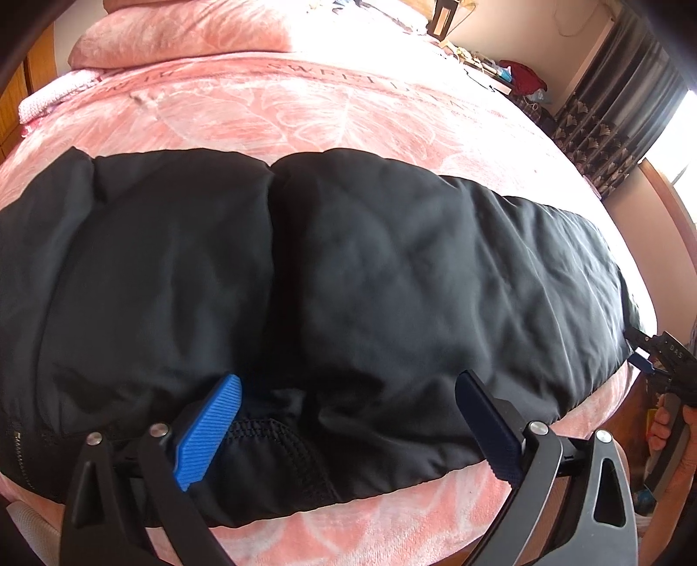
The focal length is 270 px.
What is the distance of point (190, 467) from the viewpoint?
0.186 feet

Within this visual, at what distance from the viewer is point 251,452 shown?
0.088 metres

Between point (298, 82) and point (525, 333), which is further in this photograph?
point (298, 82)

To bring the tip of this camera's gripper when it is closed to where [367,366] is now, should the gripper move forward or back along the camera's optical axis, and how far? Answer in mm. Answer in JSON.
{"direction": "back", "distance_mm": 29}

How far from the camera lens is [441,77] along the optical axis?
1.632 ft

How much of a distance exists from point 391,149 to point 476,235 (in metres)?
0.137

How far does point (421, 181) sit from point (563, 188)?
442mm

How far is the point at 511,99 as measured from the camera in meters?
1.301

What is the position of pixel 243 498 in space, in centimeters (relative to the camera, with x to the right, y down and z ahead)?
(-4.2, 8.3, 7.9)

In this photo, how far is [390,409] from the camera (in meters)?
0.103

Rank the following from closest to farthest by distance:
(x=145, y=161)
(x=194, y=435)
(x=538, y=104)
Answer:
(x=194, y=435) → (x=145, y=161) → (x=538, y=104)

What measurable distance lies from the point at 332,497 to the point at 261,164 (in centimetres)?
17.9

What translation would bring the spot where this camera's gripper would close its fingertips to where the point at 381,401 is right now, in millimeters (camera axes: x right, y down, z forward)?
(14, 9, -28)

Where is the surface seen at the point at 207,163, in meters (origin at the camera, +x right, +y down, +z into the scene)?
(-0.085, -0.080, 0.131)

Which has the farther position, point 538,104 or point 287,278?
point 538,104

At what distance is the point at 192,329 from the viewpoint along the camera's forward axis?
9.5cm

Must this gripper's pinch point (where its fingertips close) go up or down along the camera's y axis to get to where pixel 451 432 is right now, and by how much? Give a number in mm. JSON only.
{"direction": "down", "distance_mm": 29}

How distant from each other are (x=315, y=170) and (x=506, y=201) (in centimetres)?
18.2

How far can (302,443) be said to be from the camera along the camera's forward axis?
0.311 ft

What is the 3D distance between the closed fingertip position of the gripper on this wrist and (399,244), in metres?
0.066

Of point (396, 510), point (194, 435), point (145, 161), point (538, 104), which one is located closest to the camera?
point (194, 435)

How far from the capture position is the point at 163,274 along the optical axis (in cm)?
9.7

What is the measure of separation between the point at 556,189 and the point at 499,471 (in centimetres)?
49.7

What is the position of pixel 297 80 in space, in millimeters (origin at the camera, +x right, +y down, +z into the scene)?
(-70, -301, 279)

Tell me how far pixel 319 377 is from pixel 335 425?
2.1cm

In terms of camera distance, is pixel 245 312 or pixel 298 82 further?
pixel 298 82

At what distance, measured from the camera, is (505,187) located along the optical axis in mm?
271
